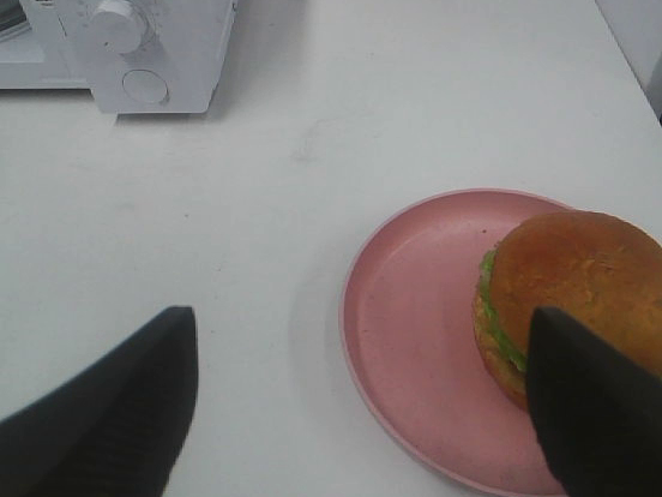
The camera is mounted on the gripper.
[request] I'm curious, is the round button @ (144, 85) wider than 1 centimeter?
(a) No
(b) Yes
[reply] b
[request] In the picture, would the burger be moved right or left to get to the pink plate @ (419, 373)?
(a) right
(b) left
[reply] b
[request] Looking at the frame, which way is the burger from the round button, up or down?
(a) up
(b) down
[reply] b
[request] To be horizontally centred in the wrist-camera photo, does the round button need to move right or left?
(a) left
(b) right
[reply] b
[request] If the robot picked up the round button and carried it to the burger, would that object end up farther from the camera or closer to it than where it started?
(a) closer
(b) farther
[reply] a
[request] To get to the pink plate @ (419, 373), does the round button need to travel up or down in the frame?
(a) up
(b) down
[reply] b
